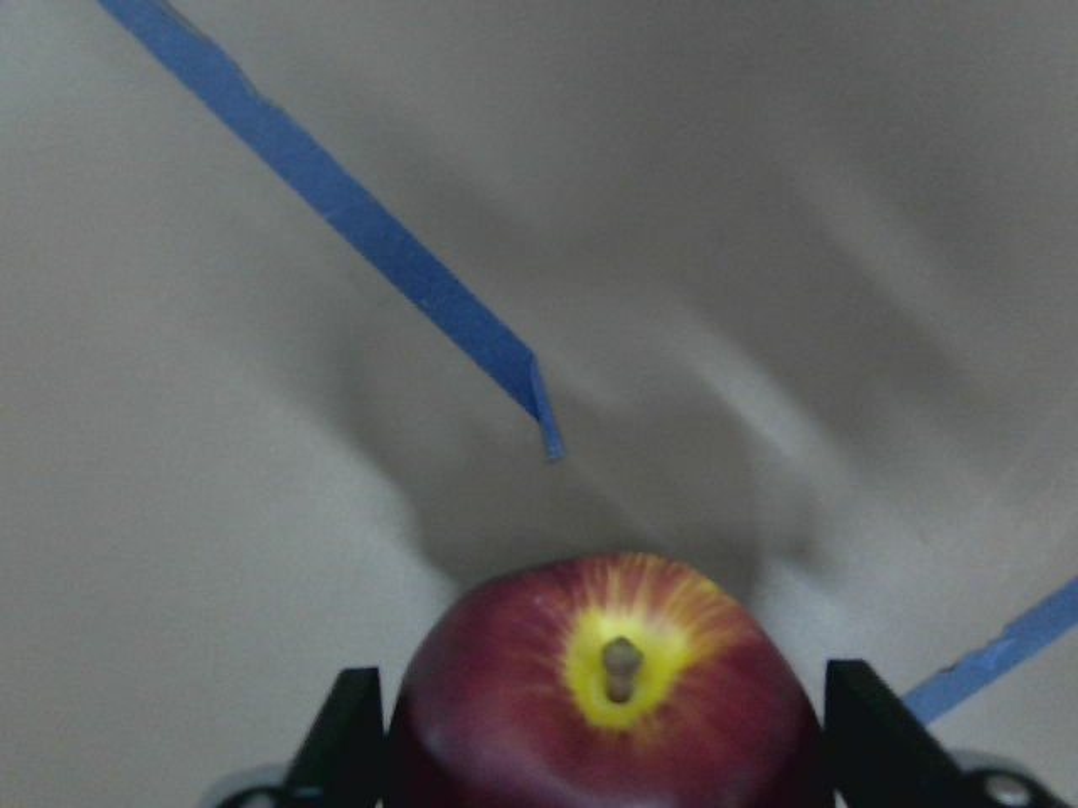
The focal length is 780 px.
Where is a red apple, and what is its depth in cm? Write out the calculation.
Pixel: (593, 680)
Opposite edges: (403, 680), (797, 680)
Apparent size = 797 - 403 = 394 px
True size: about 7.3 cm
Distance from the camera = focal length * true size / apparent size = 780 * 7.3 / 394 = 14.5 cm
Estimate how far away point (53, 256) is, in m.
0.157
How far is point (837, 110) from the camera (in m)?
0.136
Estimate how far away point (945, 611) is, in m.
0.166
